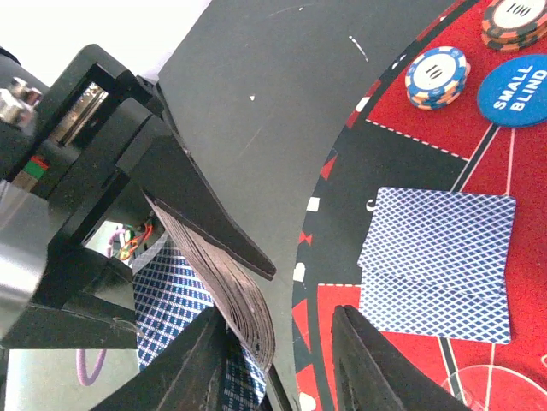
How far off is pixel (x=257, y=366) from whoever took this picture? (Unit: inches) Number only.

3.6

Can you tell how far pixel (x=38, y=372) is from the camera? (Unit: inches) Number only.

20.6

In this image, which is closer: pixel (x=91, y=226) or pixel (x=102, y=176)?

pixel (x=102, y=176)

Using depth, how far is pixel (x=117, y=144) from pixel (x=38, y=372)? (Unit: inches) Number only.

23.6

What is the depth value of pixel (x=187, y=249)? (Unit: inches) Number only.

4.0

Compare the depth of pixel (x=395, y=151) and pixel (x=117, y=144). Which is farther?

pixel (x=395, y=151)

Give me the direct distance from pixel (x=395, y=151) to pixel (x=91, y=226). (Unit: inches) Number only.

8.2

